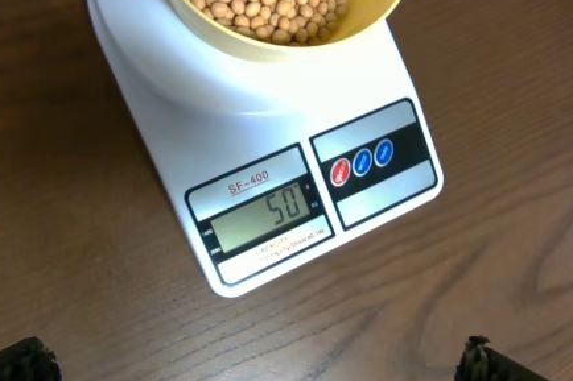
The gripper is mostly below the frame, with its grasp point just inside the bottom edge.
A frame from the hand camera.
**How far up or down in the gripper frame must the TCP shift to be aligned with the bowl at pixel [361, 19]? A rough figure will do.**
7 centimetres up

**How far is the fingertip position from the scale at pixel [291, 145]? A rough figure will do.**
15 centimetres

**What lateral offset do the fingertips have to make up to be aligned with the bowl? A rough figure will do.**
4 centimetres to the right

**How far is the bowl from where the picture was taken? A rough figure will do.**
18 centimetres

